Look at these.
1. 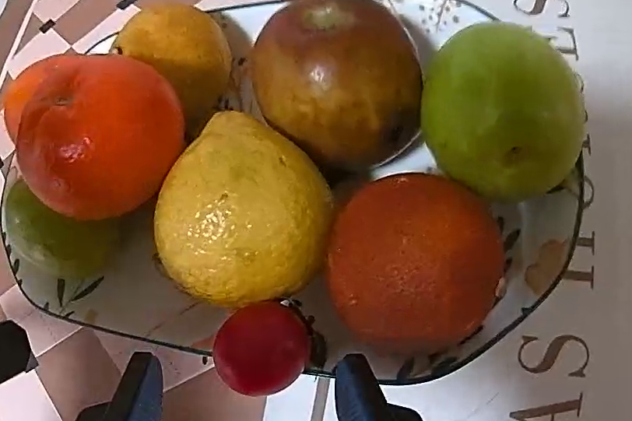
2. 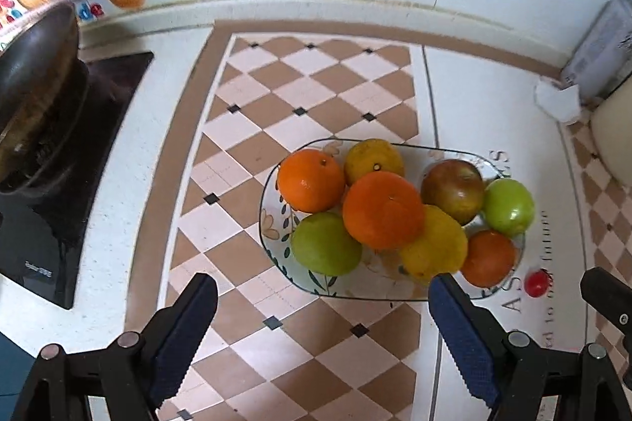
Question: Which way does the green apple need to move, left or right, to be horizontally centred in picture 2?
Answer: left

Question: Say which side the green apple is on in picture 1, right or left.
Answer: right

